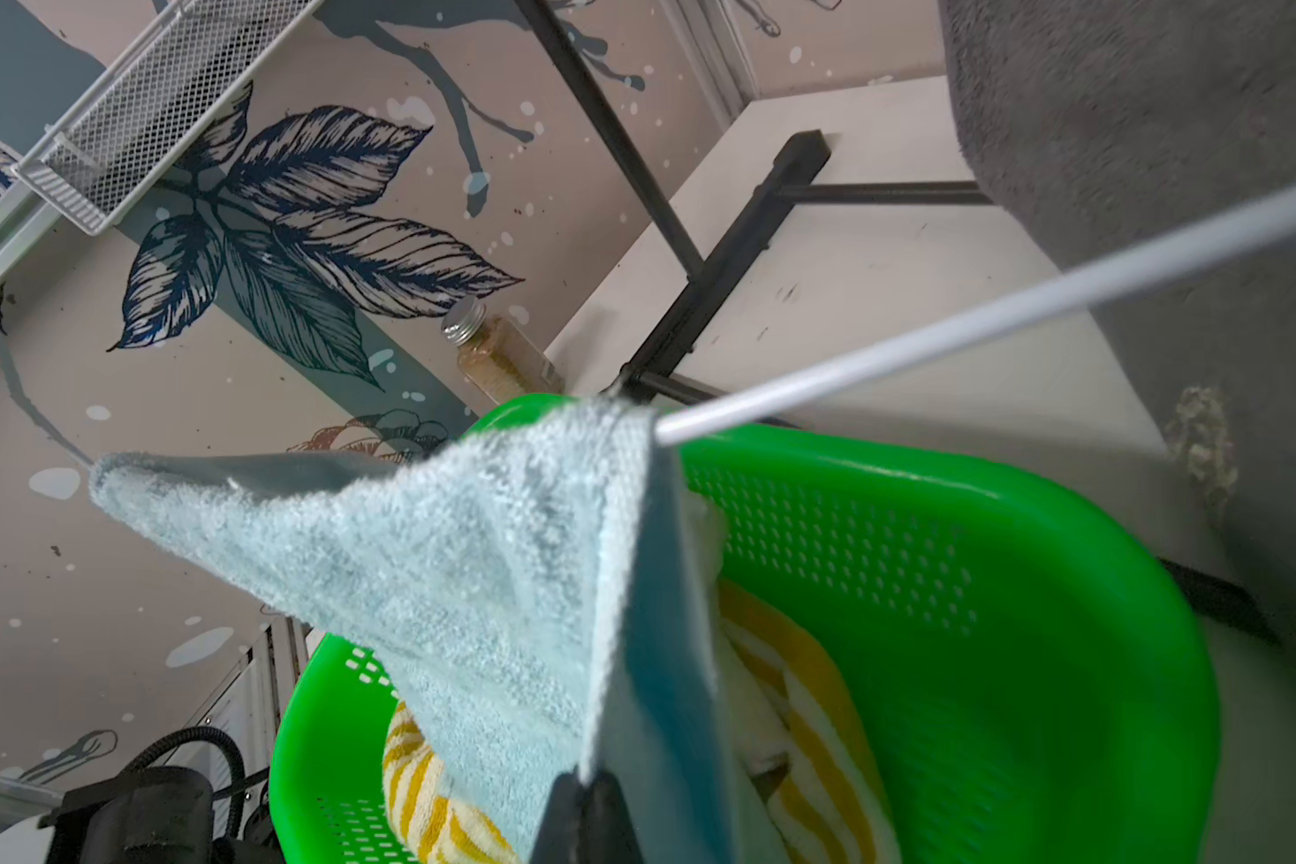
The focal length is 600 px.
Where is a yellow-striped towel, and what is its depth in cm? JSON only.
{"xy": [828, 807], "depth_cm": 21.8}
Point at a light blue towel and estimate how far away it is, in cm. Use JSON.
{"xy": [497, 564], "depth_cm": 10.1}
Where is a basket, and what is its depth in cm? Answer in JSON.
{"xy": [1004, 626], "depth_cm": 21.4}
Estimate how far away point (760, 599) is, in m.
0.317
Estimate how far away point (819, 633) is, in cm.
29.2
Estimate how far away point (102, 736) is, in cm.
61.4
